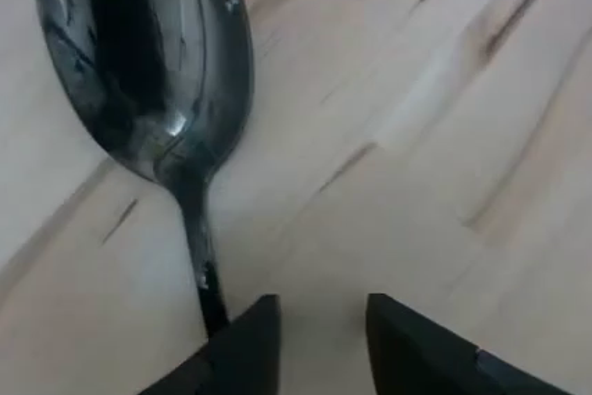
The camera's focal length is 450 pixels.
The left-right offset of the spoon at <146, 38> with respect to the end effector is 3.5 cm left.
